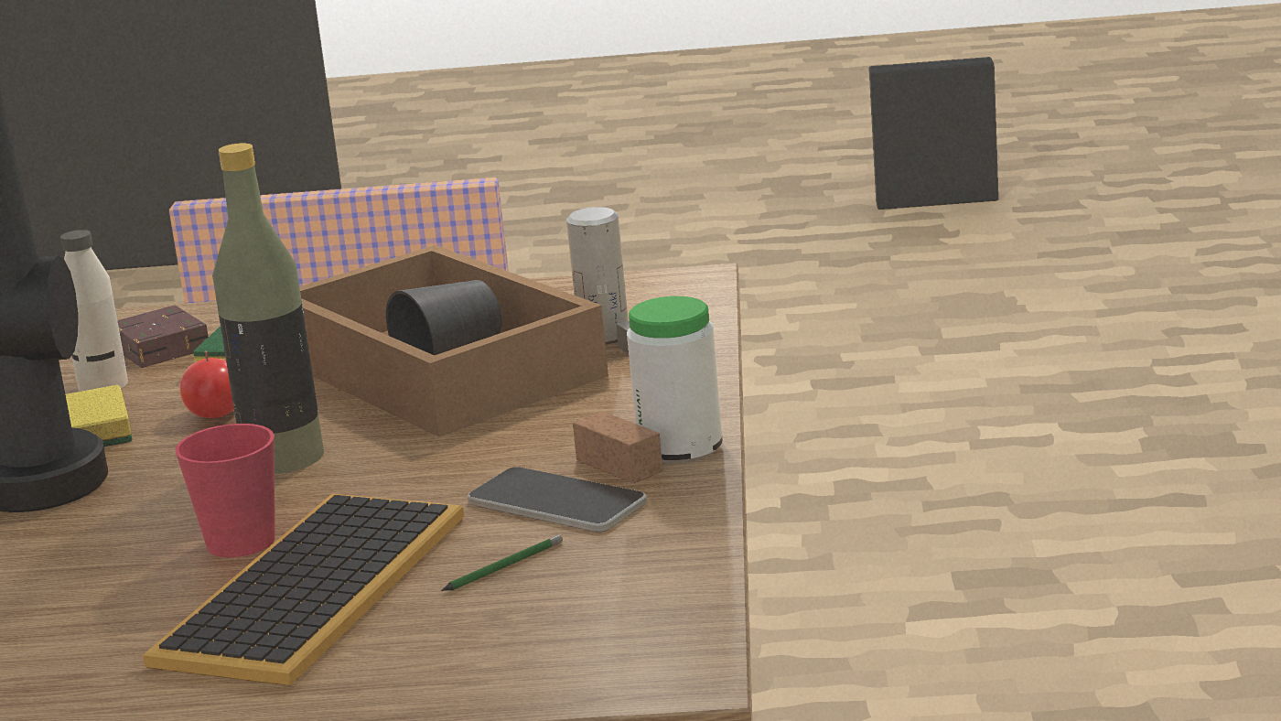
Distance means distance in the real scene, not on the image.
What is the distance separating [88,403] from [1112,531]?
181.3 centimetres

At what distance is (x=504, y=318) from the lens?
2.382 meters

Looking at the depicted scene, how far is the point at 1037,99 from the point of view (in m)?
5.893

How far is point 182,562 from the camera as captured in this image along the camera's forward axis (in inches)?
77.18

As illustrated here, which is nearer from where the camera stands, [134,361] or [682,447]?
[682,447]

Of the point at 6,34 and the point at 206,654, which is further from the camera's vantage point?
the point at 6,34

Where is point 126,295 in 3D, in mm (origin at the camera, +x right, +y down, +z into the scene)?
(-1125, -141, 5040)

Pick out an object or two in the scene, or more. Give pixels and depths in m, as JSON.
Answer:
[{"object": "can", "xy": [598, 263], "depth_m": 2.329}, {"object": "box", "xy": [160, 336], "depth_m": 2.422}]

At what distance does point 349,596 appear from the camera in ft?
6.014

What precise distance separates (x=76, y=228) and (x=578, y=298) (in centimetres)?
316.4

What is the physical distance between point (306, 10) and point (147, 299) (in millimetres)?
717

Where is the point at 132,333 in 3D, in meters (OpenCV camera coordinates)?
(-0.538, -0.029, 2.439)

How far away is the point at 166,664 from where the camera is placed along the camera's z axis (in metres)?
1.774

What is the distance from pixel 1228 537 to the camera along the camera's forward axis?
3484 mm

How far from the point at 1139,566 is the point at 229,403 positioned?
5.439 feet

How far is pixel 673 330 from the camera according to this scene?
201.5 cm

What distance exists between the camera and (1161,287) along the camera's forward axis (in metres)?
4.521

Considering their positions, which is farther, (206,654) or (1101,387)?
(1101,387)
